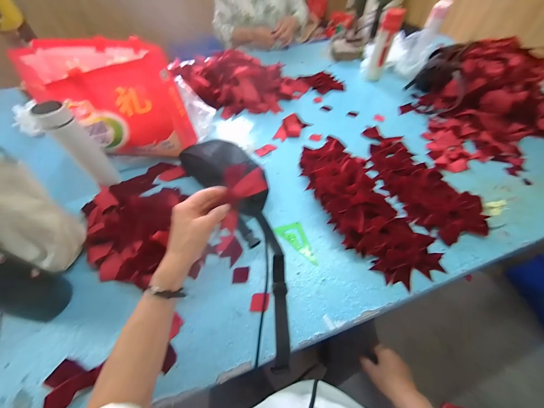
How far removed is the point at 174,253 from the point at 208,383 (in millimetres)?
228

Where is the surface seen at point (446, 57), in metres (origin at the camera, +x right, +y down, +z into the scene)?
(0.589, -0.494, 0.780)

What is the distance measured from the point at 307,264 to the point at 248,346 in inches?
7.44

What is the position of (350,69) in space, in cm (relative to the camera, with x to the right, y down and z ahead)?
(35.6, -60.9, 104.8)

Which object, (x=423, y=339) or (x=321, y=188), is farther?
(x=423, y=339)

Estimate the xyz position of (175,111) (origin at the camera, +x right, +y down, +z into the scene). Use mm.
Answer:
(-254, -246, 612)

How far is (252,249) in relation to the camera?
501mm

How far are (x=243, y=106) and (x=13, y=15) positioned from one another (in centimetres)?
56.0

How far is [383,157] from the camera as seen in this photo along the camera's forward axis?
67.9 cm

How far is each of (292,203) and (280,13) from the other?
117.2 cm

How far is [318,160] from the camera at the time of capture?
62.1cm

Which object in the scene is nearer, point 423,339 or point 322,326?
point 322,326

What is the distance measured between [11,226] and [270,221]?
48.3cm

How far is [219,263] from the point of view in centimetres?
49.4

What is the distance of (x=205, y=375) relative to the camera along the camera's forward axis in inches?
14.86

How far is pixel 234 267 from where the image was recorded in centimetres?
48.8

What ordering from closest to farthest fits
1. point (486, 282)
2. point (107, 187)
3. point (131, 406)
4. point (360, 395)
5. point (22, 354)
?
point (131, 406), point (22, 354), point (360, 395), point (107, 187), point (486, 282)

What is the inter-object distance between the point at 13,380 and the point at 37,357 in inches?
1.41

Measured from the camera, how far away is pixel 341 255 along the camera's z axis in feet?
1.660

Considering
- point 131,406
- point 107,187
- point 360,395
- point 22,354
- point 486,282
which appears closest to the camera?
point 131,406

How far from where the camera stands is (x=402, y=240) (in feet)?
1.586

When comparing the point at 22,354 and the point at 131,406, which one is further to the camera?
the point at 22,354

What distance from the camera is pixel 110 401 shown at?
270 millimetres
